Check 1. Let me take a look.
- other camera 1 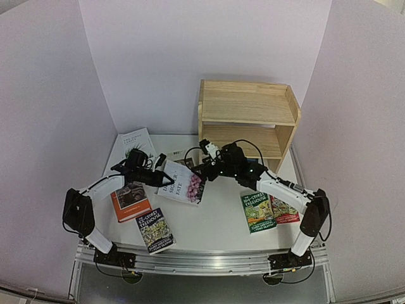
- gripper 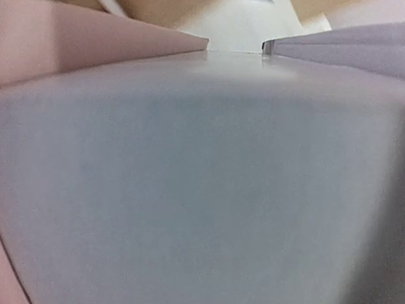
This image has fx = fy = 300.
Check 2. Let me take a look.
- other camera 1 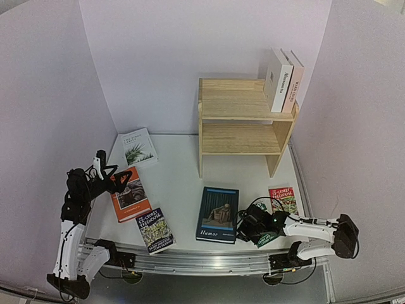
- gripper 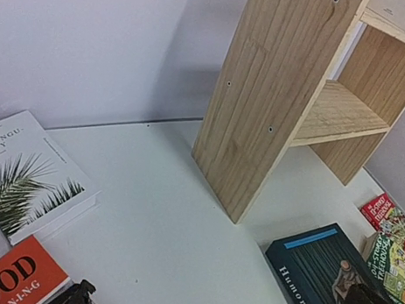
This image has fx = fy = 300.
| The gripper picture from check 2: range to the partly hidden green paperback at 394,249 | 57 centimeters. |
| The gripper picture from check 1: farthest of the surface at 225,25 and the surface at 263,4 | The surface at 263,4. |
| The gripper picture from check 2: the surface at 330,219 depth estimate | 64 centimeters. |
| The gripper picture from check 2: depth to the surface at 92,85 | 60 centimeters. |
